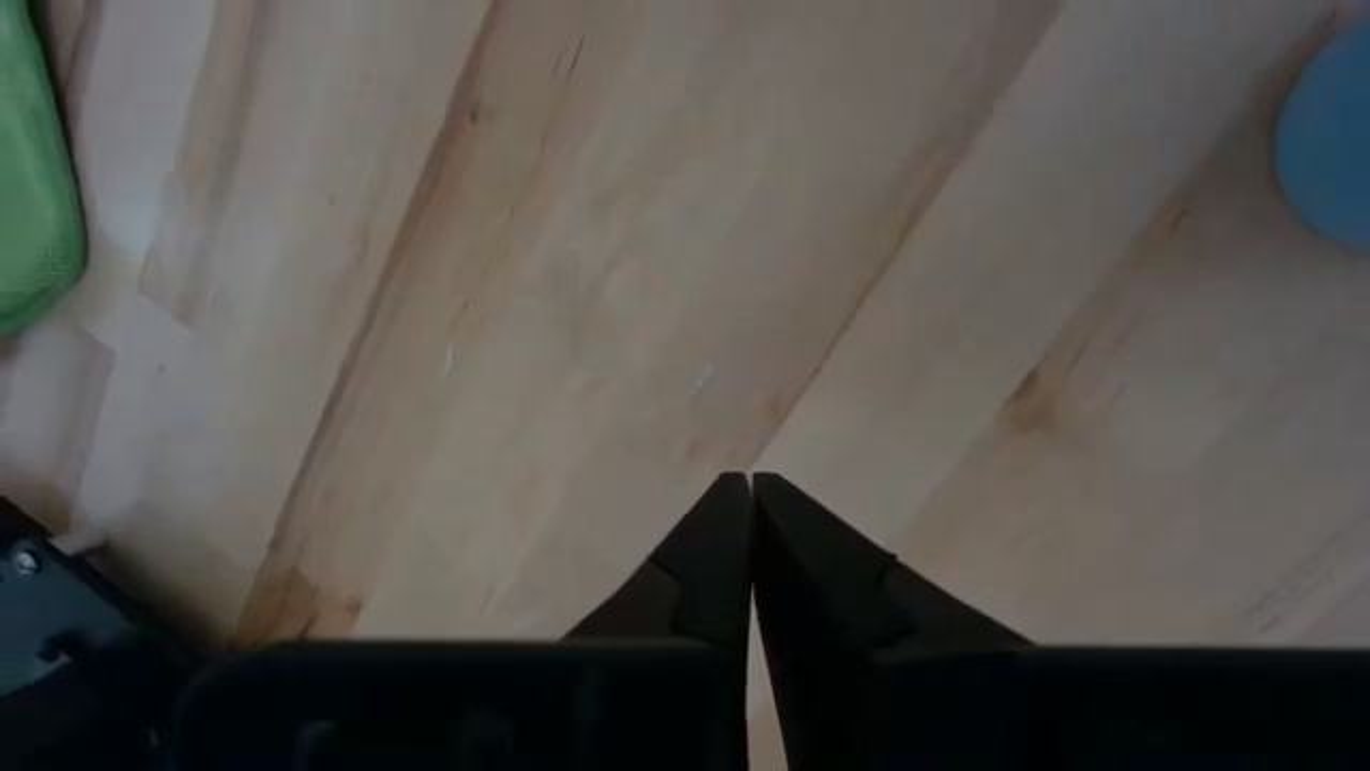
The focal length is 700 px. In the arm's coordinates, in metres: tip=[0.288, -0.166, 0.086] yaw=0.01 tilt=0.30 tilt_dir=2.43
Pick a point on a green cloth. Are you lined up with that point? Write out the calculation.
Green cloth: at (39, 204)
Where the gripper would land: (800, 408)
Offset right in the picture: about -0.279 m
Offset up in the picture: about 0.066 m
Picture right, in the arm's axes = (cos(yaw), sin(yaw)) = (cos(0.01), sin(0.01)) = (1.000, 0.010)
Picture up, in the arm's axes = (-sin(yaw), cos(yaw)) = (-0.010, 1.000)
Move = offset right * picture right + offset up * picture up = -0.279 * (1.000, 0.010) + 0.066 * (-0.010, 1.000) = (-0.280, 0.063) m
New position = tip + move = (0.288, -0.166) + (-0.280, 0.063) = (0.008, -0.103) m
Length of the move = sqrt((-0.280)^2 + 0.063^2) = 0.287 m
Lined up (within 0.02 m)? 0.287 >= 0.02, so no
